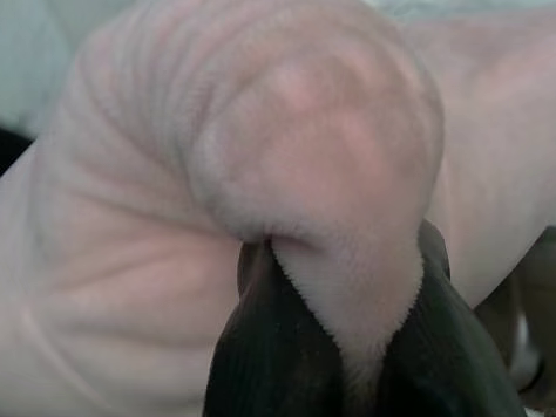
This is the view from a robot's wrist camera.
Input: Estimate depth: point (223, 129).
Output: The z-distance from the camera to point (223, 129) is 2.5 in.
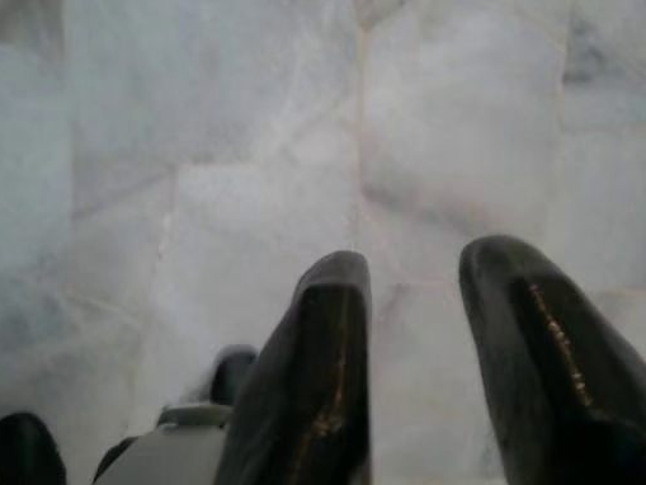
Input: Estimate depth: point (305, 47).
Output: The z-distance from the camera to point (305, 47) is 28.8 in.
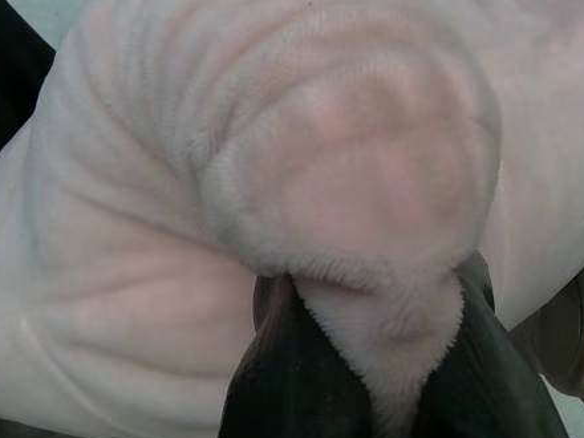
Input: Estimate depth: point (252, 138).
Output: The z-distance from the camera to point (252, 138) is 2.5 in.
